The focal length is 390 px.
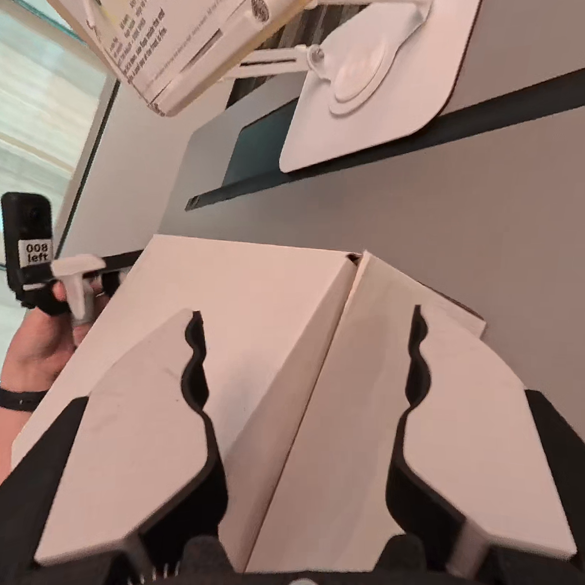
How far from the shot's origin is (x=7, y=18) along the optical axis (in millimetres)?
2571

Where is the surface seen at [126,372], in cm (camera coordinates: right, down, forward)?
(-4.0, 2.1, 9.7)

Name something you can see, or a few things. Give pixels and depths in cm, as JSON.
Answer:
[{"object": "box", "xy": [246, 320], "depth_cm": 17.8}]

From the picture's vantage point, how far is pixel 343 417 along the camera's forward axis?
0.509 feet

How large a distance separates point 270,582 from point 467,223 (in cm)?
23.7

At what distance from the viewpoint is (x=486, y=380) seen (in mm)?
88

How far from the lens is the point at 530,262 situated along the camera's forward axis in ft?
0.660

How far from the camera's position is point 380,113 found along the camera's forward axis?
1.136 ft

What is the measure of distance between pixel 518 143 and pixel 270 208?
0.914ft

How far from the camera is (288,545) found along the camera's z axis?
149 mm

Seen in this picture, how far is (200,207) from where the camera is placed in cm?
66.5

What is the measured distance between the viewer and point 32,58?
2.635 metres

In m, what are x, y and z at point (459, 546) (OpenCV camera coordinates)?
(0.028, 0.042, 0.058)
